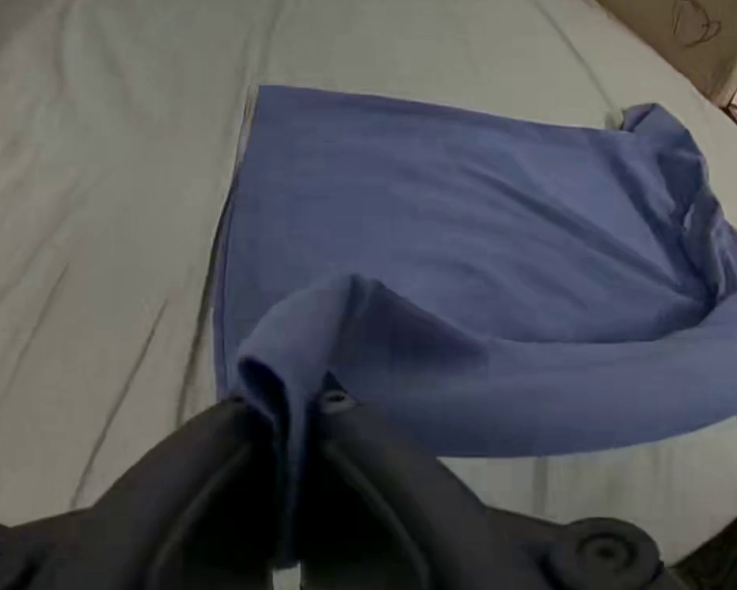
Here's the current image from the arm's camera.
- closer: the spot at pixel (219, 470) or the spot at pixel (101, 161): the spot at pixel (219, 470)
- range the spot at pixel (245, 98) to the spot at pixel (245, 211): 15.6 centimetres
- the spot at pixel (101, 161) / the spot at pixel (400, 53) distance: 39.2 centimetres
